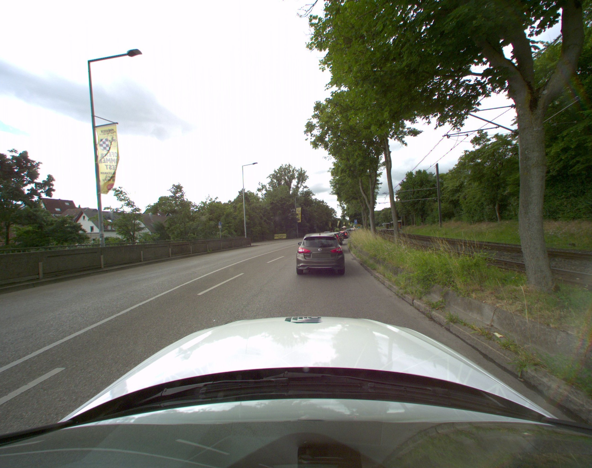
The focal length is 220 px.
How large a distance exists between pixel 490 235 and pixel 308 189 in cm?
5397

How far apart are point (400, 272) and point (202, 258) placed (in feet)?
39.0

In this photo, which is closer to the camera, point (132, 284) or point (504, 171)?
point (132, 284)

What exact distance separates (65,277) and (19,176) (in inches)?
419

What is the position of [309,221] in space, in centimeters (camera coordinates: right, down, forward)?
(280, -348, 6777)

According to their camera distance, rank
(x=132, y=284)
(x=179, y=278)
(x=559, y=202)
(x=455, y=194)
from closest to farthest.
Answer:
1. (x=132, y=284)
2. (x=179, y=278)
3. (x=559, y=202)
4. (x=455, y=194)

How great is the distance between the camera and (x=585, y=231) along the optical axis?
44.2 feet

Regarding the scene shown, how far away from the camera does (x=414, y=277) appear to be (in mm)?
5045

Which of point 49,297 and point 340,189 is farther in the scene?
point 340,189

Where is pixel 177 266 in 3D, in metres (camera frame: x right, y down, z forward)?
(-6.09, 1.64, 10.99)

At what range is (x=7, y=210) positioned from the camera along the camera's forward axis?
12007 mm

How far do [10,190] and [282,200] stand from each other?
43406mm

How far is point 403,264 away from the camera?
640 centimetres

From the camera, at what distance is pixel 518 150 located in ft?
12.2

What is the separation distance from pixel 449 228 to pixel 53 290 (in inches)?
1426

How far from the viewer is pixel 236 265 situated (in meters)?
10.5

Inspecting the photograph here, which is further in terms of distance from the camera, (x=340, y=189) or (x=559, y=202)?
(x=340, y=189)

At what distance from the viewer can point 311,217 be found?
6729 cm

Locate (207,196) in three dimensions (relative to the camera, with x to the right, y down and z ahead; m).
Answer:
(-15.65, -6.04, 37.54)

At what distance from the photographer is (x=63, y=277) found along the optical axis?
7.67 metres

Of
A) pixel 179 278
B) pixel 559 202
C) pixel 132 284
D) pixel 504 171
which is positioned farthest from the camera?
pixel 504 171

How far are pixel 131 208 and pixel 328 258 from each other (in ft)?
70.0

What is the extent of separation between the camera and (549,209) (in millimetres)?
17780
